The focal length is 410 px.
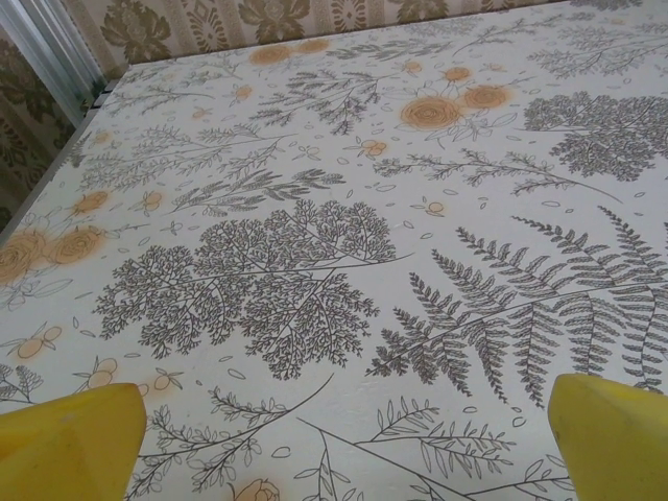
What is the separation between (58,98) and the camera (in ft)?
1.360

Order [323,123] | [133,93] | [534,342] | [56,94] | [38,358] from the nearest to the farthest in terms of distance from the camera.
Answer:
[534,342]
[38,358]
[323,123]
[133,93]
[56,94]

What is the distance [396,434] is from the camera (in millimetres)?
149

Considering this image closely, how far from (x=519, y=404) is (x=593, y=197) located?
12.3cm

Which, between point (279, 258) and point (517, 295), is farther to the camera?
point (279, 258)

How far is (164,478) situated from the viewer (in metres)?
0.151

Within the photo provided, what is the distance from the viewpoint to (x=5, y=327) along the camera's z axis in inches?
8.22

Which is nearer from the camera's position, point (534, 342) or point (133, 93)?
point (534, 342)

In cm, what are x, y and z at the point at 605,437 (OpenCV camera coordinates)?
(5.3, 3.7, 8.0)

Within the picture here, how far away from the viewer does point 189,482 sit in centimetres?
14.8

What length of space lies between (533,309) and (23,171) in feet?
1.402

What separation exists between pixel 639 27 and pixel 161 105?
39.3 centimetres

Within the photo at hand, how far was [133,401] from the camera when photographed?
96mm

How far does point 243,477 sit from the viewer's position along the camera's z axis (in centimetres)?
14.7

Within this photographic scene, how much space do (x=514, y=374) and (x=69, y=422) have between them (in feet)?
0.478

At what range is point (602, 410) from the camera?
80 millimetres

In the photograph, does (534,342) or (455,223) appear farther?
(455,223)

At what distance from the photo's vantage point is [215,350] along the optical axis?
0.601 ft

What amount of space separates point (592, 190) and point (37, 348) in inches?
11.58

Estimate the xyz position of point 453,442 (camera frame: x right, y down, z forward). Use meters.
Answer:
(0.042, 0.069, 0.145)

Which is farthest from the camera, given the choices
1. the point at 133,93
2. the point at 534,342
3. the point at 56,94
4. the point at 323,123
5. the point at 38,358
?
the point at 56,94

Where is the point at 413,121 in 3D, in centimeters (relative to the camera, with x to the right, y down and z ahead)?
(5.2, -8.8, 27.7)
